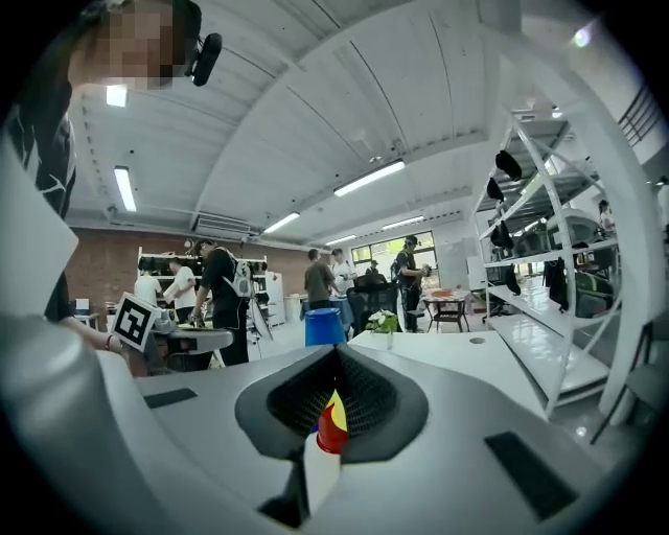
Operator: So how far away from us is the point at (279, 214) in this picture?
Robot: About 146.8 inches.
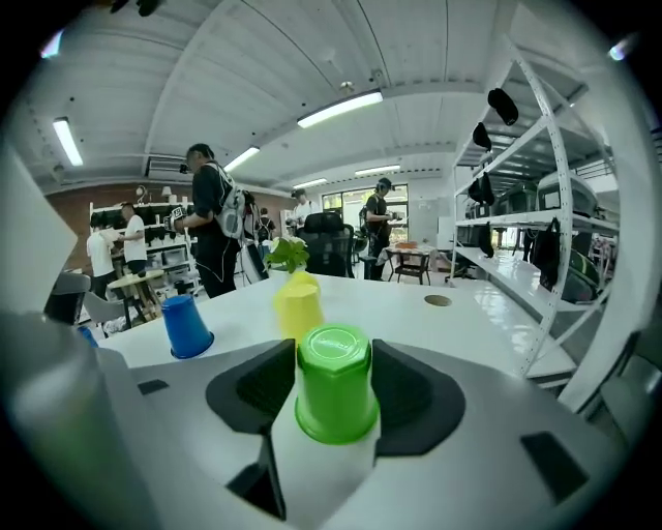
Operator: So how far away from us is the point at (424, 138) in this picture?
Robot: About 98.6 inches.
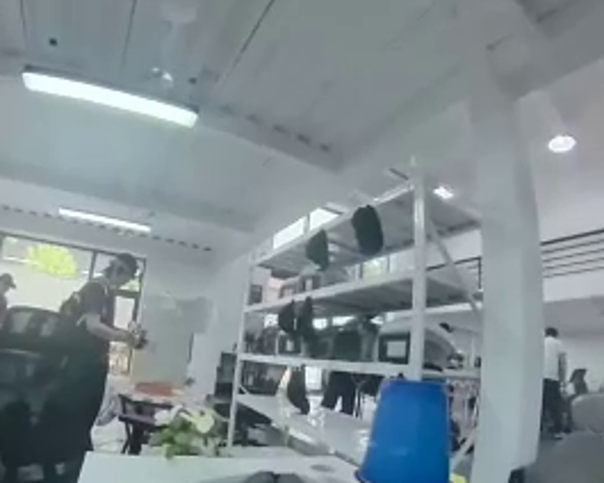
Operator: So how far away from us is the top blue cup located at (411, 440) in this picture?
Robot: About 7.9 inches.
